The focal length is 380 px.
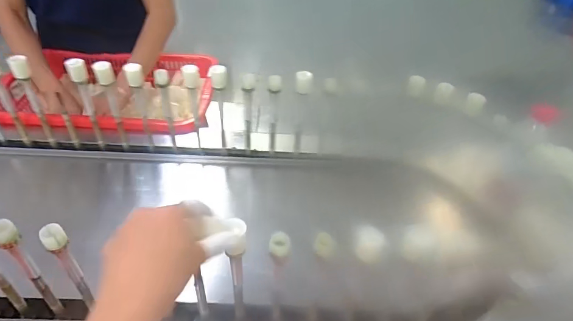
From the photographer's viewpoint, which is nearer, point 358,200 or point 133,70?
point 133,70

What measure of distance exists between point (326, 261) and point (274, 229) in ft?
0.448

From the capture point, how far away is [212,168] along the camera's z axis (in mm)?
839

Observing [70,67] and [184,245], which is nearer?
[184,245]

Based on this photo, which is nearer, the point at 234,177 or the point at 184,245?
the point at 184,245

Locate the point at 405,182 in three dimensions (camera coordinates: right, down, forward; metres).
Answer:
(0.234, 0.043, 0.748)

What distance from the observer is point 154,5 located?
911mm

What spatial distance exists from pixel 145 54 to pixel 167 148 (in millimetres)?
301

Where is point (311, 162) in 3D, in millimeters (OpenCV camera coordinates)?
(54, 4, 816)

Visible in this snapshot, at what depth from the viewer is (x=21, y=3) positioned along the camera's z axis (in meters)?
0.899

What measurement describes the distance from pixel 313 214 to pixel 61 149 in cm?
54.9

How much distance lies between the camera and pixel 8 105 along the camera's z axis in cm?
71.3

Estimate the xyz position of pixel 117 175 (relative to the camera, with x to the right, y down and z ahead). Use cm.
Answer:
(-35.5, 3.2, 79.8)

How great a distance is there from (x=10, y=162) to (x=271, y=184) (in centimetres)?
55.9

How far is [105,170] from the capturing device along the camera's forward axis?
0.798 meters

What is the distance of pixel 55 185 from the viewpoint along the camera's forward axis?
0.834m

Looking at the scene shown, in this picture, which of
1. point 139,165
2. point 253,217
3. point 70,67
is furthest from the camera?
point 253,217

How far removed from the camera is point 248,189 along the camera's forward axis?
0.854m

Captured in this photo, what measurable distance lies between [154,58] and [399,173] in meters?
0.666

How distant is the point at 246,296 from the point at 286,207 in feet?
0.745

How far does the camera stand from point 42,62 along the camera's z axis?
95.9 centimetres

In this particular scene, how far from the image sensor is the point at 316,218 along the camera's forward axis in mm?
857

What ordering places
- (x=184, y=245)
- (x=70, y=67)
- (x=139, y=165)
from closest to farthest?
(x=184, y=245), (x=70, y=67), (x=139, y=165)
